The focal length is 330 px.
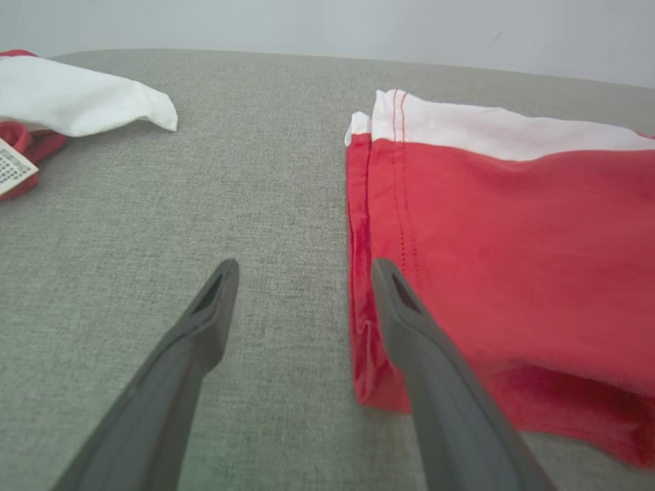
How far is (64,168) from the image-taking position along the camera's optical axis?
174 millimetres

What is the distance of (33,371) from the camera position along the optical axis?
10.7 cm

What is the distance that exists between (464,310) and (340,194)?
0.083 m

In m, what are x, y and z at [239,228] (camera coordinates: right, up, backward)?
(-0.042, 0.008, -0.155)

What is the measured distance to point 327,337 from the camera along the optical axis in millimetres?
126

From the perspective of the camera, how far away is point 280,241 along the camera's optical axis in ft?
0.502

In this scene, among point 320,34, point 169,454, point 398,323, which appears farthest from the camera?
point 320,34

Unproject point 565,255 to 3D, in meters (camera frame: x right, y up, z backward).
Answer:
(0.103, -0.004, -0.149)

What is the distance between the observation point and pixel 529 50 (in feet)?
1.753

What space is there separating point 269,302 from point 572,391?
4.58 inches

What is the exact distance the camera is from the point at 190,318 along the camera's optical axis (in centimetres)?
8.1

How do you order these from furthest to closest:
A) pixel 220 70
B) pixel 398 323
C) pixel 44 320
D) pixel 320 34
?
pixel 320 34 > pixel 220 70 > pixel 44 320 > pixel 398 323

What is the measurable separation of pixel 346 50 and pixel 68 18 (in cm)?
44.3

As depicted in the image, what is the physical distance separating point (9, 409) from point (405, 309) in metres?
0.137

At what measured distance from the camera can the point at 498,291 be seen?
14.0 centimetres

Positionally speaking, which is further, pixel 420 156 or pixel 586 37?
pixel 586 37

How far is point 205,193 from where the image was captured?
0.168 m

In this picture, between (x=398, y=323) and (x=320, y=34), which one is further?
(x=320, y=34)

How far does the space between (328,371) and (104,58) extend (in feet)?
1.166

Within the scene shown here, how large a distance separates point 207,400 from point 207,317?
0.046 metres

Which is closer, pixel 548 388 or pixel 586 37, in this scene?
pixel 548 388

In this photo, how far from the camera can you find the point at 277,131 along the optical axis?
0.213m

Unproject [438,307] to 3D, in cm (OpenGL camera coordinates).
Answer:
(4.3, -2.4, -13.1)
